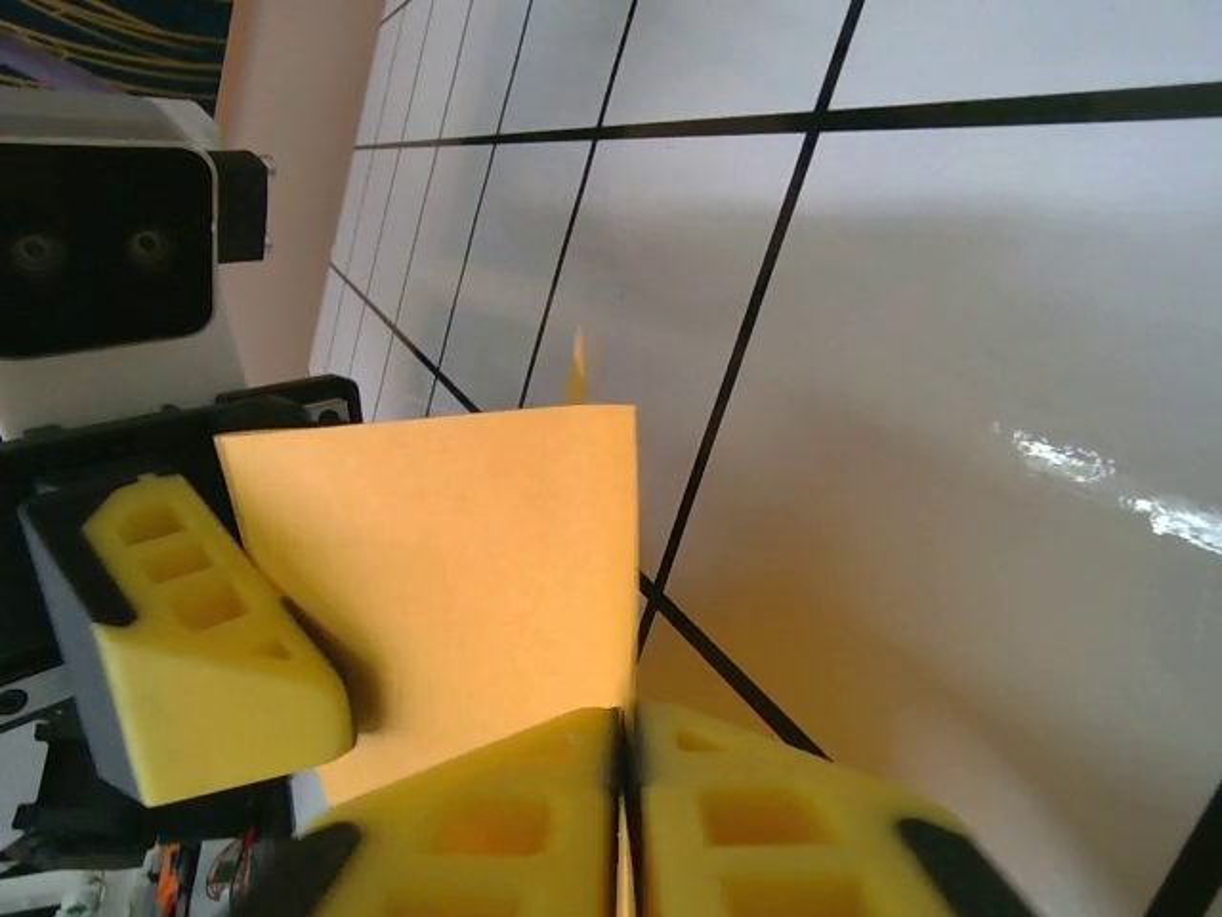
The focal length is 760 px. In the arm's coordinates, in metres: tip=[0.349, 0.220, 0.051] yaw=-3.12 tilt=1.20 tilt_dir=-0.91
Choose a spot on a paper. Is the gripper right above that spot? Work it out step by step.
Paper: at (506, 524)
Where the gripper would land: (855, 745)
Offset right in the picture ≈ 0.005 m (as if seen from straight overhead; perspective puts the point's pixel left of the landing spot)
Offset up in the picture ≈ 0.025 m
Picture right, in the arm's axes = (cos(yaw), sin(yaw)) = (cos(-3.12), sin(-3.12)) = (-1.000, -0.022)
Picture up, in the arm's axes = (-sin(yaw), cos(yaw)) = (0.022, -1.000)
Move = offset right * picture right + offset up * picture up = 0.005 * (-1.000, -0.022) + 0.025 * (0.022, -1.000) = (-0.004, -0.025) m
Target = tip + move = (0.349, 0.220) + (-0.004, -0.025) = (0.345, 0.195) m
Distance to move = sqrt((-0.004)^2 + (-0.025)^2) = 0.025 m
Lined up (within 0.02 m)? 0.025 >= 0.02, so no
